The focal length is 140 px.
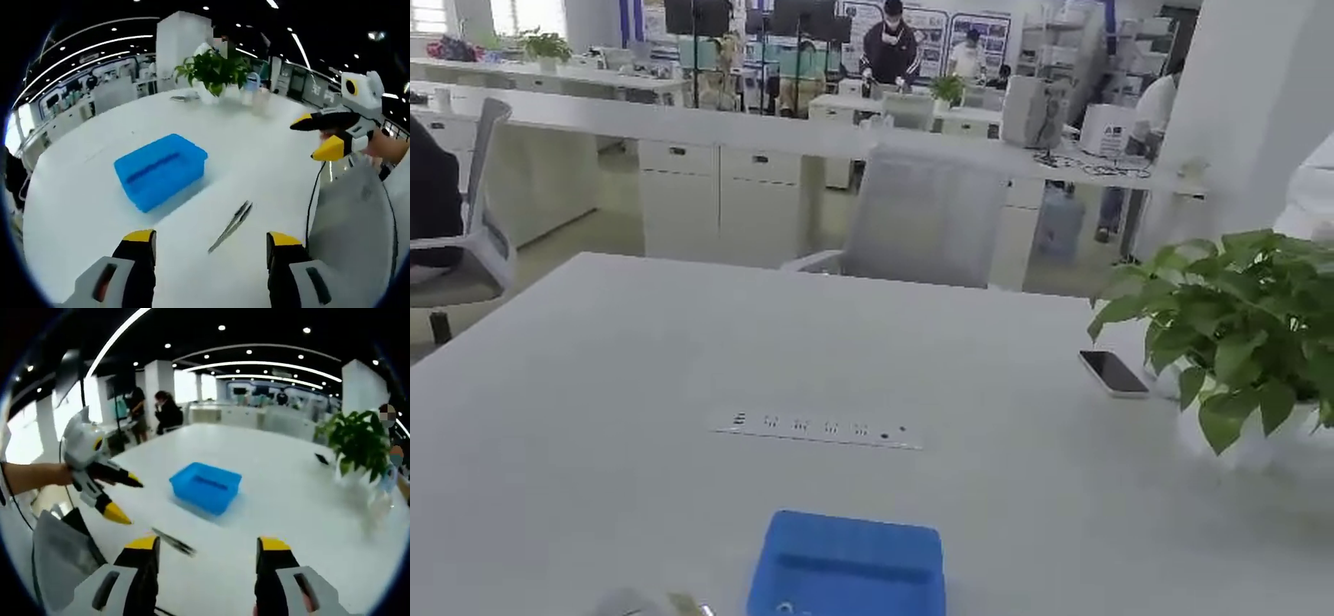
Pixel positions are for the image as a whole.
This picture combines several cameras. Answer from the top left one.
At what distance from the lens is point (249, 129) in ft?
1.601

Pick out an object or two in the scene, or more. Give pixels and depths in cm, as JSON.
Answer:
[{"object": "blue rectangular container", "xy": [160, 170], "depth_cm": 29.6}]

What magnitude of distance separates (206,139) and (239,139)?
0.106 meters

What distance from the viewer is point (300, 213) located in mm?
234

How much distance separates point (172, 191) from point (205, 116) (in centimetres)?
40.2

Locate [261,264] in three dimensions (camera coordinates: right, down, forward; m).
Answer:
(0.078, 0.155, 0.163)

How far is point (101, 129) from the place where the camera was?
0.455 meters

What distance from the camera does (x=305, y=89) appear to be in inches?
150.82

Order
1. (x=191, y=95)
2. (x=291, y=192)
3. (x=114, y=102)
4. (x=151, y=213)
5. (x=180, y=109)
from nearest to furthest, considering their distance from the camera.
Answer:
(x=151, y=213) < (x=291, y=192) < (x=180, y=109) < (x=191, y=95) < (x=114, y=102)

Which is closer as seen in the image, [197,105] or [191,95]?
[197,105]

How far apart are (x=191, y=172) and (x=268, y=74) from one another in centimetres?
186.4

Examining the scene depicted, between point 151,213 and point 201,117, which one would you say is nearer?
point 151,213

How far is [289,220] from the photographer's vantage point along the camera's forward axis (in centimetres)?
22.4

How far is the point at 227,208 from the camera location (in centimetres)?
24.2

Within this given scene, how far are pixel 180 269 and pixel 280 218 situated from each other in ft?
0.662

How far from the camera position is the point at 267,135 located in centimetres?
47.1

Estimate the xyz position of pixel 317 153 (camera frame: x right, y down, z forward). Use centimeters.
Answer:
(13.2, -1.7, 13.1)

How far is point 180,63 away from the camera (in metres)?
2.160
